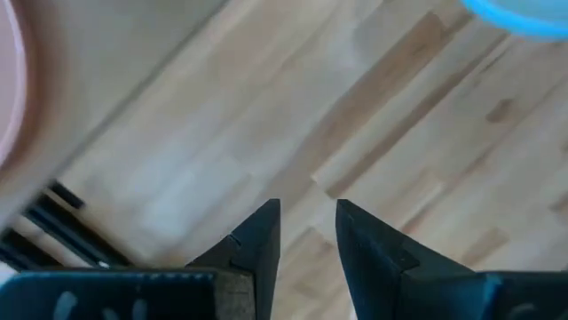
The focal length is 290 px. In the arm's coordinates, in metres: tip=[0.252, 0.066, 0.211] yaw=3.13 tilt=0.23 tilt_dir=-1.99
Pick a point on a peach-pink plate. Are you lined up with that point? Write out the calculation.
Peach-pink plate: at (19, 89)
Going straight down, the gripper lands at: (277, 153)
Offset right in the image ≈ -0.153 m
Offset up in the image ≈ 0.053 m
Image right, in the arm's axes = (cos(yaw), sin(yaw)) = (cos(3.13), sin(3.13)) = (-1.000, 0.012)
Image up, in the arm's axes = (-sin(yaw), cos(yaw)) = (-0.012, -1.000)
Move = offset right × image right + offset up × image up = -0.153 × (-1.000, 0.012) + 0.053 × (-0.012, -1.000) = (0.152, -0.055) m
New position = tip + move = (0.252, 0.066) + (0.152, -0.055) = (0.404, 0.011) m
Distance to move = √(0.152² + (-0.055)²) = 0.162 m
Lined up (within 0.02 m)? 0.162 ≥ 0.02, so no
